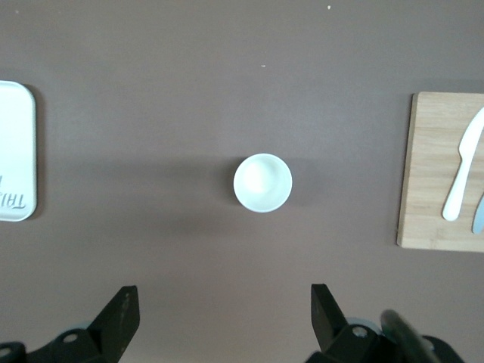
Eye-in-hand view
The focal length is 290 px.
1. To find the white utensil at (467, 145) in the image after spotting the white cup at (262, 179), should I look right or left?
Right
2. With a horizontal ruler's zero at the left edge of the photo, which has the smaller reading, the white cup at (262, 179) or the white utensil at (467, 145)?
The white cup
